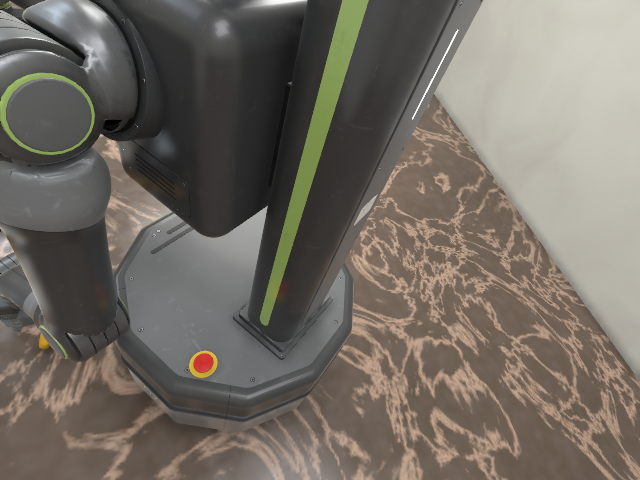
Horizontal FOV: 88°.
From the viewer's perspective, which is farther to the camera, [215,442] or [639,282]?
[639,282]

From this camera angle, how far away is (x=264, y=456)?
745 mm

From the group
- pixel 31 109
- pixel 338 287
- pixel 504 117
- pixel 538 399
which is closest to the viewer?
pixel 31 109

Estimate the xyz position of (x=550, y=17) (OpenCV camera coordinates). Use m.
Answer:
(1.073, -1.036, 1.542)

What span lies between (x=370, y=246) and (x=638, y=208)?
96.8 centimetres

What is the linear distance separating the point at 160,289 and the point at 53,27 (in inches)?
19.33

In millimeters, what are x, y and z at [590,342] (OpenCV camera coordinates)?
(1001, 379, 1226)

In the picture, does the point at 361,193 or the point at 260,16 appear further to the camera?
the point at 361,193

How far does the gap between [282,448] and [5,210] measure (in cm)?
72.3

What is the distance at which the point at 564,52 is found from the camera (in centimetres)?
147.2

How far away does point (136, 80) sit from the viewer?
290 mm

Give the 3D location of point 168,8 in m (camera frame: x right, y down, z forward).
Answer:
(-0.116, -0.177, 0.254)

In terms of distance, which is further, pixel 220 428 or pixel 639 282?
pixel 639 282

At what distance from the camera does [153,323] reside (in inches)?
24.05

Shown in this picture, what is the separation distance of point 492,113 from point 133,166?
1966mm

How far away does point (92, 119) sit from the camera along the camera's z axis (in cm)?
27.7

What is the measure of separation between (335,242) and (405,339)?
0.730 metres

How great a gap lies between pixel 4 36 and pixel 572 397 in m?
1.458

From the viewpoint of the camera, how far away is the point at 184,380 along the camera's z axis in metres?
0.565

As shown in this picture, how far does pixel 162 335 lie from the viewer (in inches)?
23.68

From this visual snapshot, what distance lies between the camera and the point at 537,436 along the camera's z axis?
0.942 metres

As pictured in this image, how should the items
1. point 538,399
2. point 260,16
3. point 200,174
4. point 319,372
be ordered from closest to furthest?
point 260,16
point 200,174
point 319,372
point 538,399

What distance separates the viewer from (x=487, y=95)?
189.0cm
